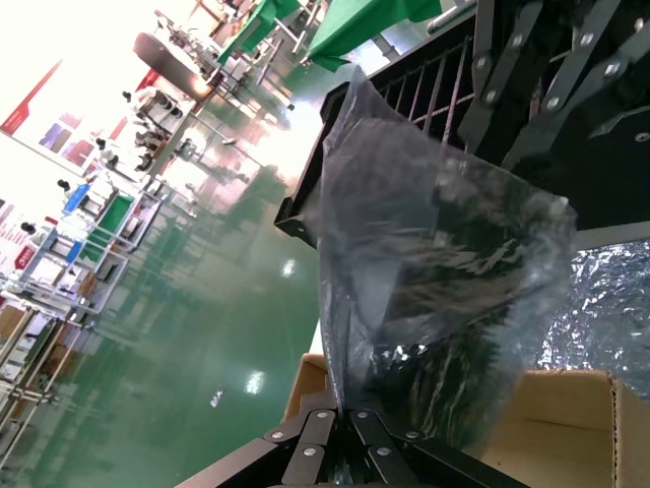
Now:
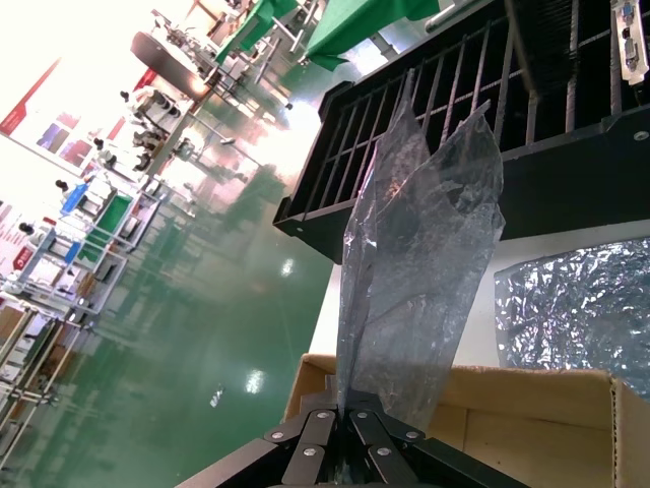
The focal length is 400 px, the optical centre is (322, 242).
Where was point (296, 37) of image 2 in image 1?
[298, 38]
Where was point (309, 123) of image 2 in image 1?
[310, 124]
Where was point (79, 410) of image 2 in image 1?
[80, 409]
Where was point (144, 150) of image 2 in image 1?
[146, 151]
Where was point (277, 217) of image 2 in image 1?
[278, 217]
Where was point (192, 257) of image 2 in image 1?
[193, 258]
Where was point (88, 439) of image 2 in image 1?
[89, 439]
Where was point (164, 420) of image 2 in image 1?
[164, 420]
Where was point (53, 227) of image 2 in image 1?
[55, 226]
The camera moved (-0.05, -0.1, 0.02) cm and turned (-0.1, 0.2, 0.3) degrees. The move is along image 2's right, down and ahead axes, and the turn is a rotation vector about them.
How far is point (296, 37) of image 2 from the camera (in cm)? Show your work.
In image 1: (298, 38)
Lens distortion: small
Without the rotation = (298, 38) rotated by (0.1, -0.2, -0.3) degrees = (296, 37)
Shift in x = 296 - 296 = 0 px, too small to triangulate
Depth by eye ≈ 533.9 cm
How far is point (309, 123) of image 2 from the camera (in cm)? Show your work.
In image 1: (310, 124)
Lens distortion: small
Without the rotation = (310, 124) rotated by (0.1, -0.2, -0.3) degrees = (308, 123)
Shift in x = 308 - 309 = -1 px, too small to triangulate
Depth by eye ≈ 377.4 cm
